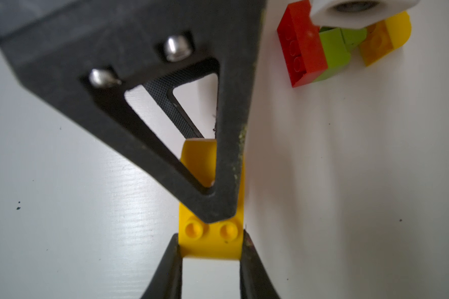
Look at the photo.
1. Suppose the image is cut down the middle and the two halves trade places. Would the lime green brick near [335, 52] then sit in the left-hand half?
yes
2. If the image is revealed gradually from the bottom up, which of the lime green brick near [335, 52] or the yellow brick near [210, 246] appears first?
the yellow brick
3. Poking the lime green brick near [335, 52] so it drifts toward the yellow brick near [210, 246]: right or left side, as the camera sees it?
right
